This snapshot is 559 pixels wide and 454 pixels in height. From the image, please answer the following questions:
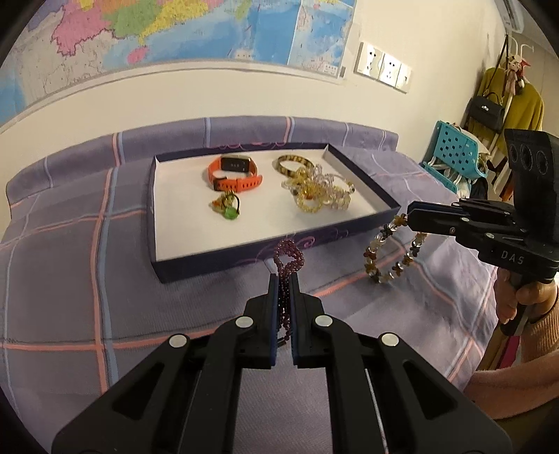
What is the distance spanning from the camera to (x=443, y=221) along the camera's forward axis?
130 mm

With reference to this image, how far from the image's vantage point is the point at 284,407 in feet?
0.353

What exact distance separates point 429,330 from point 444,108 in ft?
3.136

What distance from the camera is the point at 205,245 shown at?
0.196 metres

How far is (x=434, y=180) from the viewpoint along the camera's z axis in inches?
17.62

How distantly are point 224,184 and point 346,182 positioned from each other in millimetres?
193

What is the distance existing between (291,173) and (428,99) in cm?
70.4

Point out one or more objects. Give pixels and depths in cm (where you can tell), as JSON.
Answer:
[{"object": "tray", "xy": [245, 258], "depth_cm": 18.3}, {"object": "amber bead bracelet", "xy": [395, 251]}, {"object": "dark red bead bracelet", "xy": [289, 257]}, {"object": "bedspread", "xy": [70, 279]}]

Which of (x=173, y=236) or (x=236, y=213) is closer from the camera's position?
(x=173, y=236)

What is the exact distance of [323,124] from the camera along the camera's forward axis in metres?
0.446

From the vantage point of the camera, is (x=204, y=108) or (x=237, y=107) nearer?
(x=204, y=108)

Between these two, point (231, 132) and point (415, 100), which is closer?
point (231, 132)

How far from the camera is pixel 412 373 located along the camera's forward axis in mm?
50

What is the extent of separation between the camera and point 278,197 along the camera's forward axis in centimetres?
26.9

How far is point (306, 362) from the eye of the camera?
0.066 meters

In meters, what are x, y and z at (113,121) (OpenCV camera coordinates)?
(-0.287, -0.178, 0.252)

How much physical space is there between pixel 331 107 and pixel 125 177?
447 mm

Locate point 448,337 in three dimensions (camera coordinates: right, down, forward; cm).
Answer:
(17.9, 12.1, 15.5)
